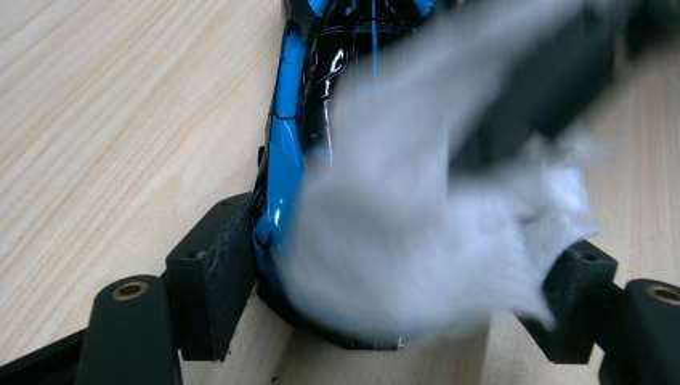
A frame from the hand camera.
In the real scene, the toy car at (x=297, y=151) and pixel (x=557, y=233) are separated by 5.9 cm, point to point.
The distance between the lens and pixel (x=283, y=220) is 8.1 cm.
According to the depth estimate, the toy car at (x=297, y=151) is 8.8 cm from the camera.
